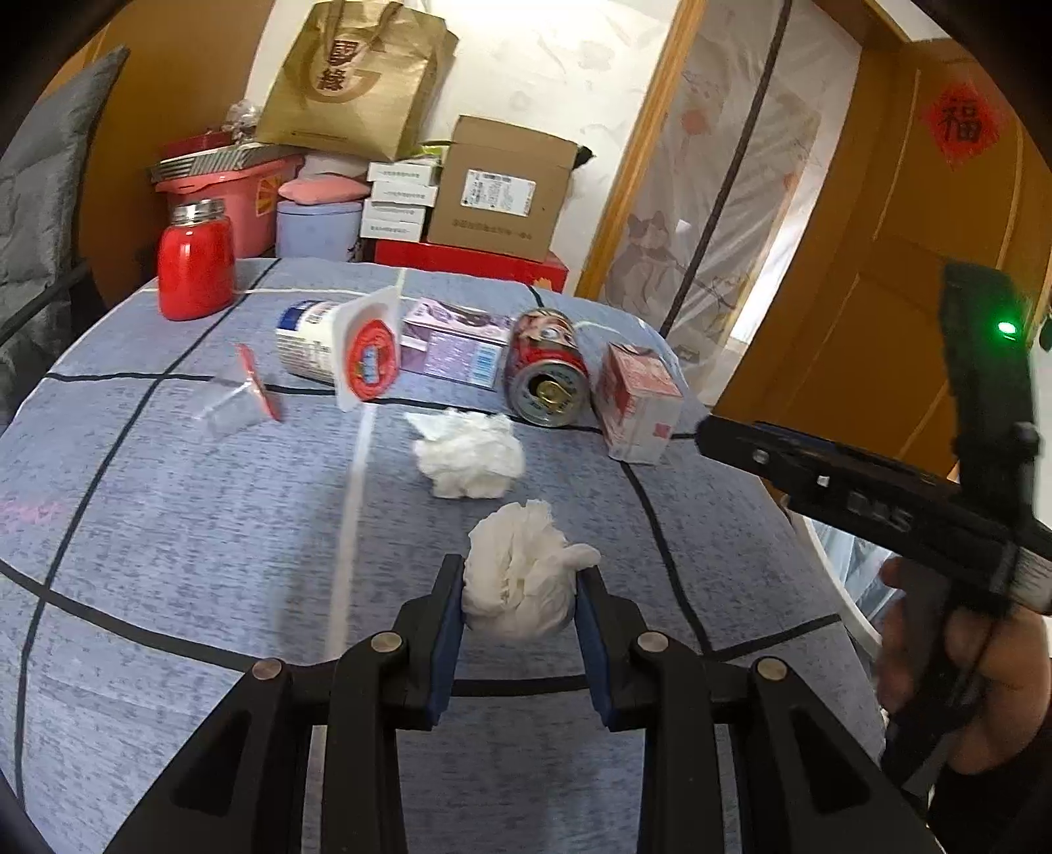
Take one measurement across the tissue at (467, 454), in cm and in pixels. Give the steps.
Actual size ≈ 4.9 cm
Opposite edges: (415, 459), (521, 449)
Size in the image = √((521 - 415)² + (459 - 449)²) = 106 px
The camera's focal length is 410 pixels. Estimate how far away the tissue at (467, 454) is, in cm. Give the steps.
Depth = focal length · actual size / size in the image = 410 · 4.9 / 106 = 19.0 cm
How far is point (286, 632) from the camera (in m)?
0.117
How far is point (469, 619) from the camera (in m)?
0.101
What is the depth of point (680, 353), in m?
1.420
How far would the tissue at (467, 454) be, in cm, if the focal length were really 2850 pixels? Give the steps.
Depth = focal length · actual size / size in the image = 2850 · 4.9 / 106 = 131.7 cm
